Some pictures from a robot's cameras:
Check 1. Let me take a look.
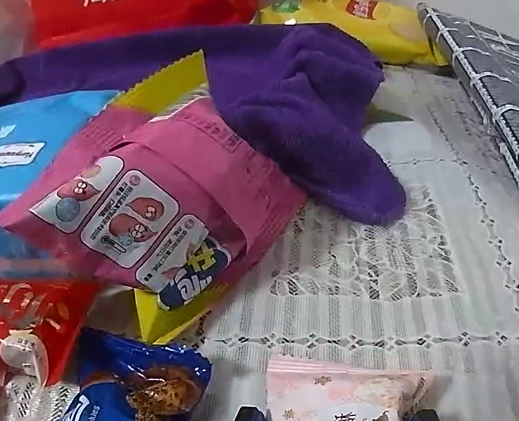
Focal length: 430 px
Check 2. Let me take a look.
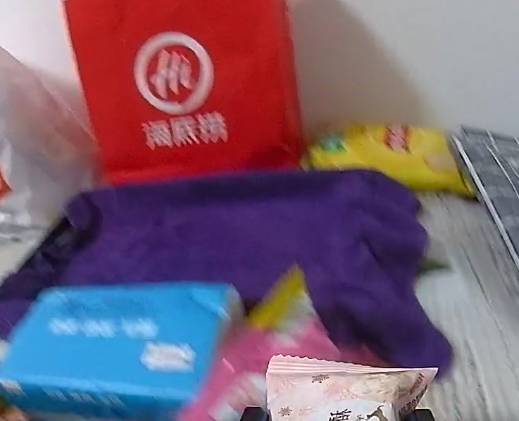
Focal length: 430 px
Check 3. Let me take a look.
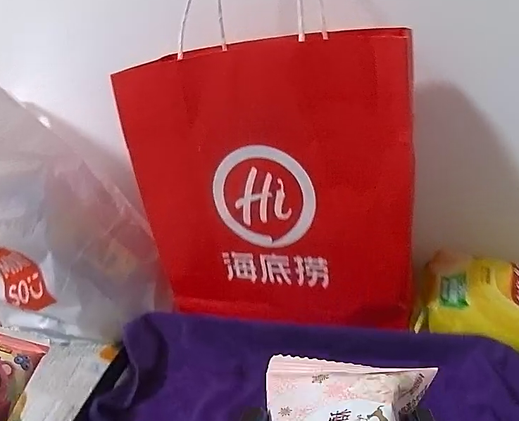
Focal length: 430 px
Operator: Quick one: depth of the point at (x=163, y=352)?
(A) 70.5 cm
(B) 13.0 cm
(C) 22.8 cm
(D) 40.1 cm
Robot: (D)
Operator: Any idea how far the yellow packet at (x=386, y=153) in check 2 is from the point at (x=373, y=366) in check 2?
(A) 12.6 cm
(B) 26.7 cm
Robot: (B)
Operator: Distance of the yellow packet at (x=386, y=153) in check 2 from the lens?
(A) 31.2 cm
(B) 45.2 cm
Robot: (B)
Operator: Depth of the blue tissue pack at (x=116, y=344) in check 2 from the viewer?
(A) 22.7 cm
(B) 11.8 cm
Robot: (A)
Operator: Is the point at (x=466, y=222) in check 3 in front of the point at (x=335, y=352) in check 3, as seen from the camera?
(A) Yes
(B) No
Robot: (B)
